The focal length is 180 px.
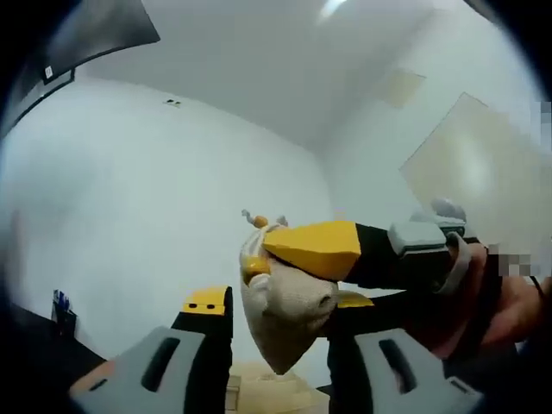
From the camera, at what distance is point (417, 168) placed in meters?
0.662

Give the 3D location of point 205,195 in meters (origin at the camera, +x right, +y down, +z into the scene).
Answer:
(-0.331, -0.050, 0.772)

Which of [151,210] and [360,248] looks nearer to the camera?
[360,248]

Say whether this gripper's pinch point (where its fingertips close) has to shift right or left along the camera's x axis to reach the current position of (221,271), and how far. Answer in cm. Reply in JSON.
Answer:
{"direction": "left", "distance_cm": 20.5}

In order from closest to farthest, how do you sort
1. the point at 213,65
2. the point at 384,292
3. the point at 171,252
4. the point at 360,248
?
the point at 360,248 → the point at 171,252 → the point at 384,292 → the point at 213,65

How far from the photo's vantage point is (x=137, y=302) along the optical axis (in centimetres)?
37.3

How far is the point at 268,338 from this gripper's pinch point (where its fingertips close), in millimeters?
57

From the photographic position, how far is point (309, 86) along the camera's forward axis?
47.10 inches

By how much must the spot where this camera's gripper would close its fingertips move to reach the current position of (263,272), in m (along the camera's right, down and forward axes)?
(-0.005, -0.020, -0.045)

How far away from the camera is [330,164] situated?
1.401 meters

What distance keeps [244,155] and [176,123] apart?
0.525 metres

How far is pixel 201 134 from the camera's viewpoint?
1.022 metres

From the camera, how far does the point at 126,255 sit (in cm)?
43.4

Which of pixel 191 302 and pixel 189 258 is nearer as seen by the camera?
pixel 191 302

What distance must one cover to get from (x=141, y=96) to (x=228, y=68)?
0.762 meters

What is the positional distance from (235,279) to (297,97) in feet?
4.420

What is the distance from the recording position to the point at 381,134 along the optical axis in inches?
37.38

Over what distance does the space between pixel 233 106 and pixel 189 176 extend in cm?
87.7

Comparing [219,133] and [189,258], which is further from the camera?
[219,133]

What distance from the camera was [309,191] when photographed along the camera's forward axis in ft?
3.971

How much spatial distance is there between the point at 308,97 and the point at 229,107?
2.135 ft

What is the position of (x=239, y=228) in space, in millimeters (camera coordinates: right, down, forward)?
(-170, 95, 757)

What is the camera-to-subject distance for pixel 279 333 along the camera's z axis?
0.215ft

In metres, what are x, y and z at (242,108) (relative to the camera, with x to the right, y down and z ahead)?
(-0.304, -0.815, 1.338)

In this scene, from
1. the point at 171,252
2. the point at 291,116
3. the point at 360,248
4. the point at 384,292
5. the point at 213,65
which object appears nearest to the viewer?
the point at 360,248

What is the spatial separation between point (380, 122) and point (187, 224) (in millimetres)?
1248

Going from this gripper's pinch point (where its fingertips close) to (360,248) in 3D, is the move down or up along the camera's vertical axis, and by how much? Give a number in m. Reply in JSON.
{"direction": "up", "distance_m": 0.032}
